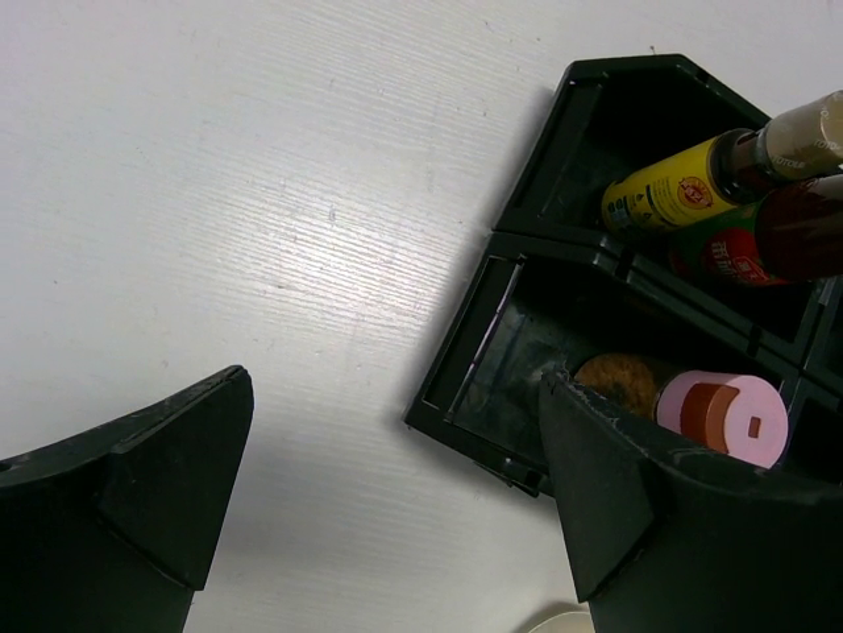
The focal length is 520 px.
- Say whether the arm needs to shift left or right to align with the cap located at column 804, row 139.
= right
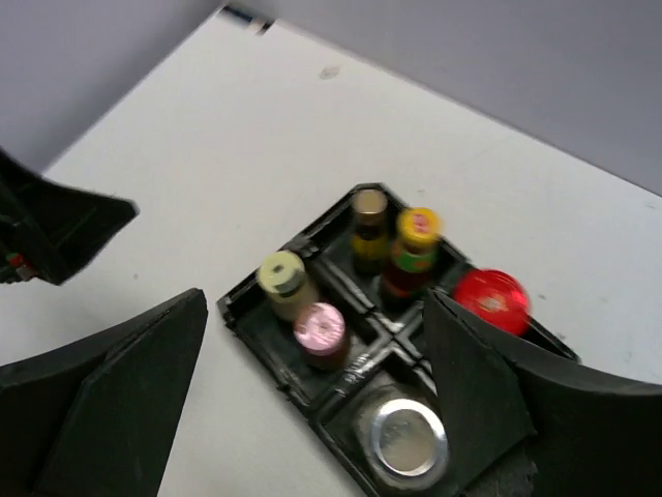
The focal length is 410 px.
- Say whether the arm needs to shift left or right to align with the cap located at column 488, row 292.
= right
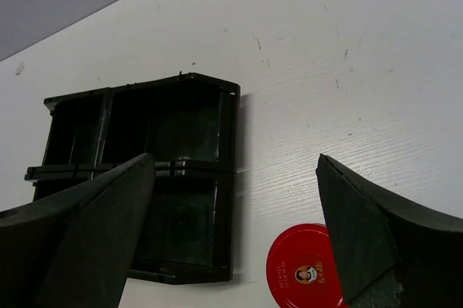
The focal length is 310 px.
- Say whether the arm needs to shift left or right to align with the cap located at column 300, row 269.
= right
